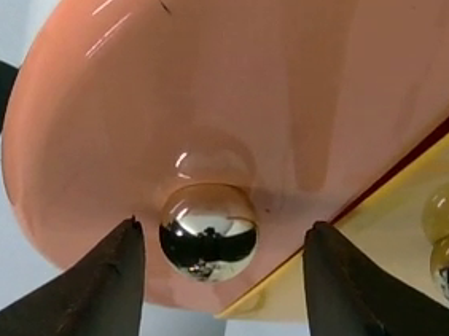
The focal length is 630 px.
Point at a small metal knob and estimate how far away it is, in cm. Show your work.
Pixel: (209, 220)
Opposite edges: (160, 233), (257, 233)
Apparent size = 257 - 160 = 97 px
Physical size: about 2.1 cm
Depth = focal length * physical size / apparent size = 630 * 2.1 / 97 = 13.6 cm
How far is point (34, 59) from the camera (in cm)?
10.9
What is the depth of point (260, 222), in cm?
15.2
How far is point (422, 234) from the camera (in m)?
0.16
